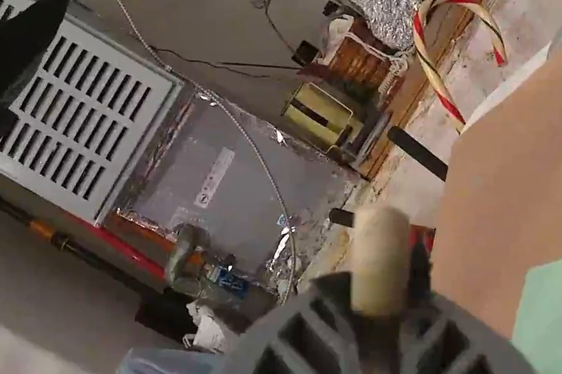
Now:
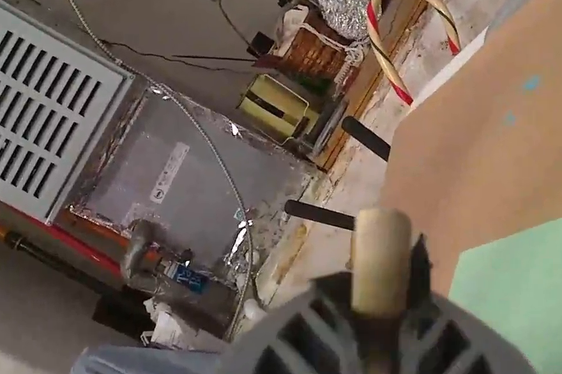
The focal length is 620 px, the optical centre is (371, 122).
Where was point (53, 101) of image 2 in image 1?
[105, 106]
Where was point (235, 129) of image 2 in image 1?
[279, 136]
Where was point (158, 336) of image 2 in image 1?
[200, 339]
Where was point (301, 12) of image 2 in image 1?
[346, 21]
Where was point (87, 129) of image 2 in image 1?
[136, 134]
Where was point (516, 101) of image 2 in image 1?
out of view
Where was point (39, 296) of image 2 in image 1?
[83, 296]
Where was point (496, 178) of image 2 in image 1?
out of view
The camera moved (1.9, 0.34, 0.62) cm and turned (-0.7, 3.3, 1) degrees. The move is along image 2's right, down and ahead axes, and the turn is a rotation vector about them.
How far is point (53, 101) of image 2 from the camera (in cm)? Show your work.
Same point in image 1: (105, 106)
Lens distortion: too large to triangulate
Depth ≈ 122.3 cm
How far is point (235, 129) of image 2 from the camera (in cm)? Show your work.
Same point in image 1: (279, 136)
Lens distortion: small
Corrected for the turn = (279, 136) rotated by (0.7, -3.3, -1) degrees = (242, 130)
Disparity in x = 242 - 235 = 7 px, too small to triangulate
Depth ≈ 148.5 cm
